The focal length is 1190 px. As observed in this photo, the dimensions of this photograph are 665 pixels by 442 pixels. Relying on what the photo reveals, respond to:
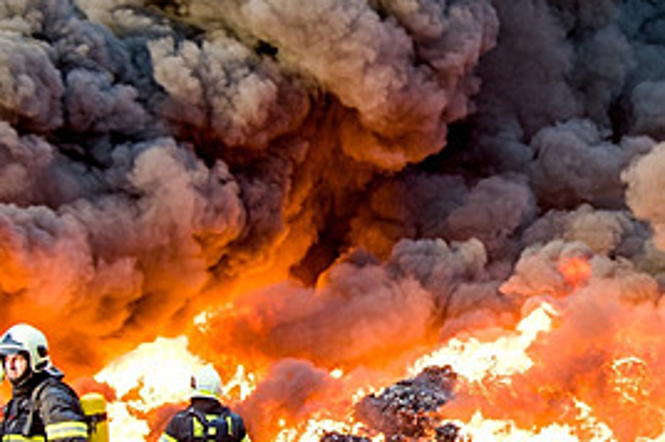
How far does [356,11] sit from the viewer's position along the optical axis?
24441mm

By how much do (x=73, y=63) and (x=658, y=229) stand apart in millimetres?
14201

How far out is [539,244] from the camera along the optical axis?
97.5 feet

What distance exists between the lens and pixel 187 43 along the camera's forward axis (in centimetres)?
2388

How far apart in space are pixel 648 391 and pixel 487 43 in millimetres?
9557

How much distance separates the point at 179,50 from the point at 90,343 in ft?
19.4

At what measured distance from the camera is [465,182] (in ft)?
109

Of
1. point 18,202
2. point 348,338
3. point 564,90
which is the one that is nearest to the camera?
point 18,202

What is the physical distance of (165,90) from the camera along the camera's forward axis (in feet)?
76.9

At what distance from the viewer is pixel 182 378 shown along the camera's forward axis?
23.1m

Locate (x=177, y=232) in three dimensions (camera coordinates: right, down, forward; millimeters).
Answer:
(-2848, 218, 22644)

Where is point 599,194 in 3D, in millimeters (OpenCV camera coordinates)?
(7224, -717, 31818)

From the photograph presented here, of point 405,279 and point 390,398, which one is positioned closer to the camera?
point 390,398

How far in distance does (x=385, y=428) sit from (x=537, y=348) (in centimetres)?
407

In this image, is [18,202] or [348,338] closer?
[18,202]

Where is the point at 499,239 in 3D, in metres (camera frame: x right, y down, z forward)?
(4.43, 0.49, 31.27)

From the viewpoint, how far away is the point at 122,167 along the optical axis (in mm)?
22484

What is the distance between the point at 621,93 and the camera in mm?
35334

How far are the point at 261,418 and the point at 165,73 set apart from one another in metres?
6.77

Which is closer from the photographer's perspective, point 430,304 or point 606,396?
point 606,396

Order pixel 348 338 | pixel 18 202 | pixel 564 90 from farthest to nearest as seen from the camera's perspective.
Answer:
pixel 564 90, pixel 348 338, pixel 18 202

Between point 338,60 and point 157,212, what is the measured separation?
17.2 feet

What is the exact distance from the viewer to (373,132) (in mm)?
28313
